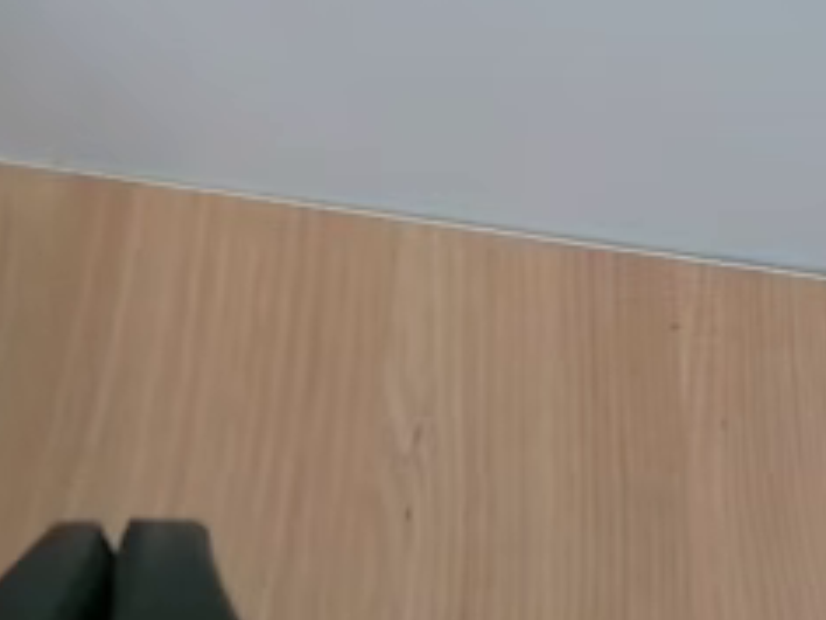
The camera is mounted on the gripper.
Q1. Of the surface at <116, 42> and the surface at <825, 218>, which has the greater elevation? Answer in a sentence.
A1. The one that's higher is the surface at <116, 42>.

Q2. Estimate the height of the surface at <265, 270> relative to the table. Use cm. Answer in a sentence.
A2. Measured up from the table, the surface at <265, 270> is at 0.0 centimeters.

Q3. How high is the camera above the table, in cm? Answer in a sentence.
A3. The camera is 32.3 centimeters above the table.

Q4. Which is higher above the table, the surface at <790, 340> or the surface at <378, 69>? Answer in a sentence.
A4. Of the surface at <790, 340> and the surface at <378, 69>, the surface at <378, 69> is higher.

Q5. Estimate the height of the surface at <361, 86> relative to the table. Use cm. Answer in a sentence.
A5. Measured up from the table, the surface at <361, 86> is at 5.7 centimeters.

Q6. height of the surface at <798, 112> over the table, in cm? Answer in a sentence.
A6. Measured up from the table, the surface at <798, 112> is at 6.9 centimeters.

